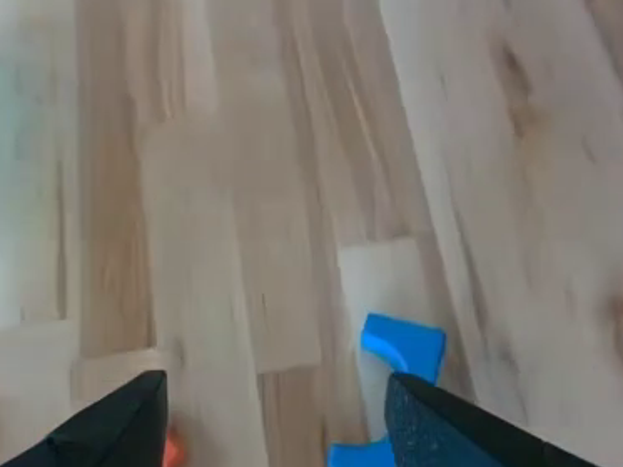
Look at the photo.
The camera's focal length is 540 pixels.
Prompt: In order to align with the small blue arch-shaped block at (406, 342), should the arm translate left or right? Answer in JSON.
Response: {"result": "right"}

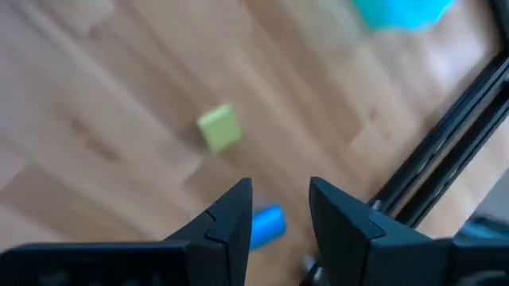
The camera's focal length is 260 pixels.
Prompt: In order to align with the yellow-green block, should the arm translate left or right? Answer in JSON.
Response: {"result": "left"}

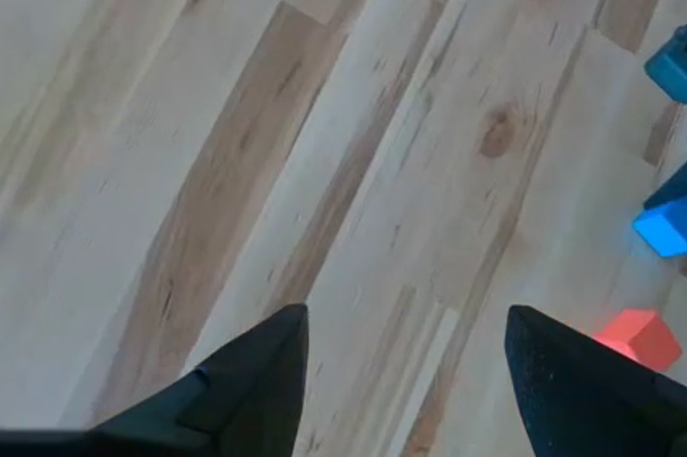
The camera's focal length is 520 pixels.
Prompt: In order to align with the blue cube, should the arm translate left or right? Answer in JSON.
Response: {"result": "right"}

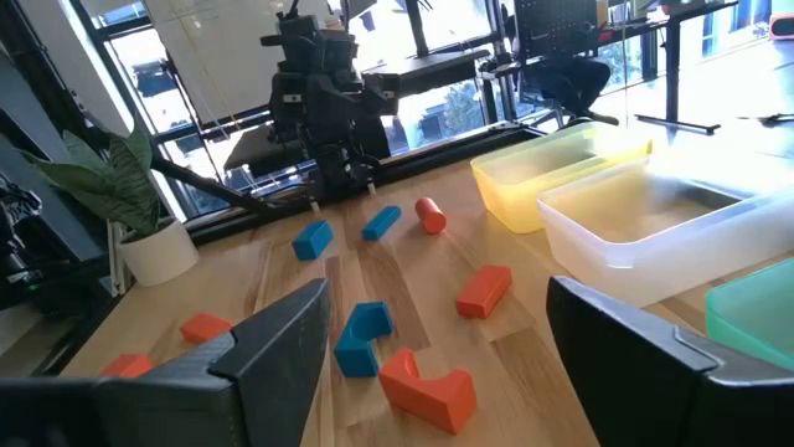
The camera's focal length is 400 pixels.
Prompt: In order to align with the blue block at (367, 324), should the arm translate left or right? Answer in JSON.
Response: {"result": "left"}

